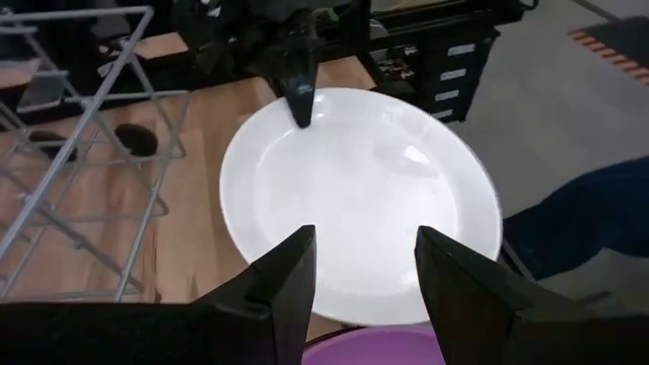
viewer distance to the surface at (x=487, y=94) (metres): 1.33
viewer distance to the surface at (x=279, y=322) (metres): 0.06
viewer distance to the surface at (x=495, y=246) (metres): 0.24
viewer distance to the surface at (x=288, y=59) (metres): 0.29
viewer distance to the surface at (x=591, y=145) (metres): 1.13
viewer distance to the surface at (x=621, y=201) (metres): 0.51
